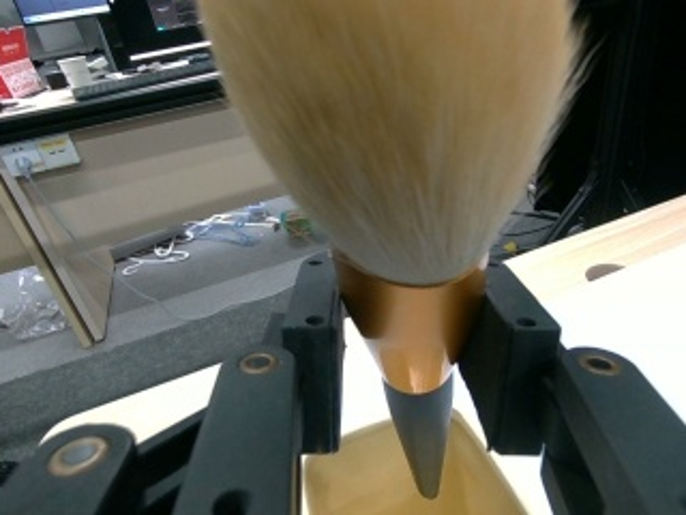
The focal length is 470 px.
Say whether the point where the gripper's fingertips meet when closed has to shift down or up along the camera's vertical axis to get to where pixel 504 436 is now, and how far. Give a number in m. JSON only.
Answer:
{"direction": "down", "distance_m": 0.024}

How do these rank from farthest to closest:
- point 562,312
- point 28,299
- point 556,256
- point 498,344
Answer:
point 28,299
point 556,256
point 562,312
point 498,344

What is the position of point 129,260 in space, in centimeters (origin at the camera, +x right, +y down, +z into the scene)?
(-87.4, 1.3, 193.3)

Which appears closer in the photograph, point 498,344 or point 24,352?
point 498,344

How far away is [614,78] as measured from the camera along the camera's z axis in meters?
1.212

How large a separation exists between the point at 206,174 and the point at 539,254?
113.2 centimetres

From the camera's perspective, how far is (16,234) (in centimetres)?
126.7

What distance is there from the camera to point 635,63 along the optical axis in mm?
1172

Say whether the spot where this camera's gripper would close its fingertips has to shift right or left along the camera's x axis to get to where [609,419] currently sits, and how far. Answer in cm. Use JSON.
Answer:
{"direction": "right", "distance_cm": 1.8}

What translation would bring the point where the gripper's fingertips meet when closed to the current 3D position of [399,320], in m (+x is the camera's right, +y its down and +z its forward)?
(-0.005, 0.005, -0.030)

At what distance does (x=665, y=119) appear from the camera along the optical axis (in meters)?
1.195

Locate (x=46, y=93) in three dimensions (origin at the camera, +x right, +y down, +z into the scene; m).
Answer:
(-0.885, -0.490, 1.406)

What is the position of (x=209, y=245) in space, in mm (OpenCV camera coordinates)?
(-560, -50, 1971)

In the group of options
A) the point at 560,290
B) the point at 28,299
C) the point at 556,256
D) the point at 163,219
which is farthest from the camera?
the point at 28,299

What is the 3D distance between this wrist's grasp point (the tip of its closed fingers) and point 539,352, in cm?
4.3

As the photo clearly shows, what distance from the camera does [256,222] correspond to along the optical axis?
210.9 centimetres

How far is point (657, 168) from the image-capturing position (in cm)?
126.2

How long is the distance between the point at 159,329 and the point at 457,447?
4.828ft

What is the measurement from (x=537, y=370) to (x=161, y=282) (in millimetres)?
1837

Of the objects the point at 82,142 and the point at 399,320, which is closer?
the point at 399,320

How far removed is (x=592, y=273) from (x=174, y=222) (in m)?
1.257

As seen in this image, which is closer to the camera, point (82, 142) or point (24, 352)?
point (82, 142)

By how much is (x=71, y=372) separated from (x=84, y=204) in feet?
1.637

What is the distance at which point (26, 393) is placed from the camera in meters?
1.342

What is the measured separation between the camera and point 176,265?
1858 mm

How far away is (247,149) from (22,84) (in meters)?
0.675

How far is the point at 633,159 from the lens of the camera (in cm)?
130.5
